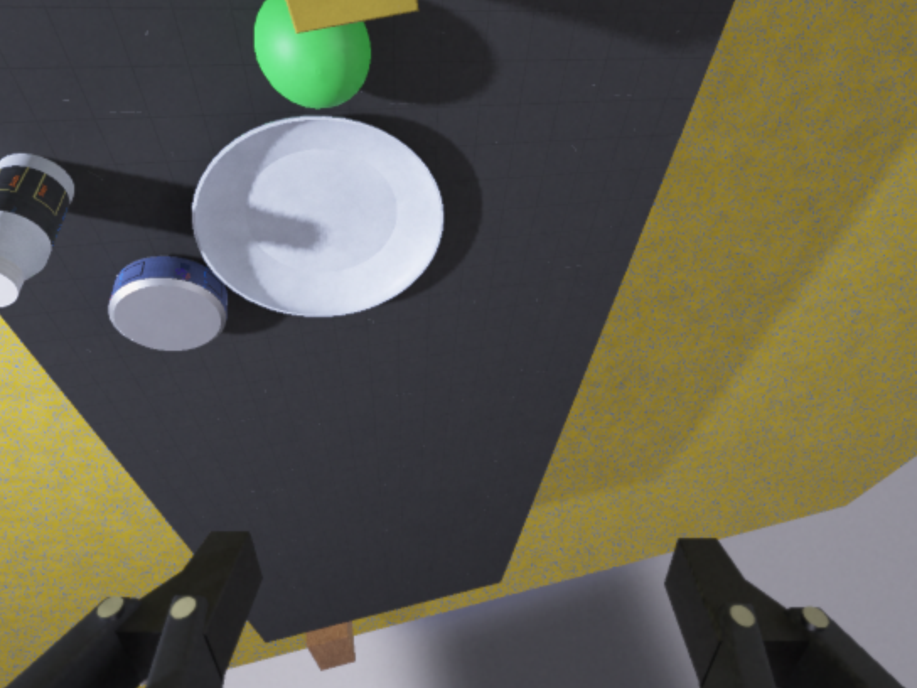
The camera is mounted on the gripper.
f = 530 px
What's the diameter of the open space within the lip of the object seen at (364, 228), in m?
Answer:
0.189
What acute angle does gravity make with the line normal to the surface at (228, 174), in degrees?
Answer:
26
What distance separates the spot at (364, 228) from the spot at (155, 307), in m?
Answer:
0.178
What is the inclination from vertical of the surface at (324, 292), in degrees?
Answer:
64
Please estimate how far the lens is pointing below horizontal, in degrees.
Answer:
38
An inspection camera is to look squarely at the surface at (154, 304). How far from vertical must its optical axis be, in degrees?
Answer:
0
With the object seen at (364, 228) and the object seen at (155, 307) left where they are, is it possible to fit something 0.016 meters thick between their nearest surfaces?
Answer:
no
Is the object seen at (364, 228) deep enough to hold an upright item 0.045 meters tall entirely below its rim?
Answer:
no
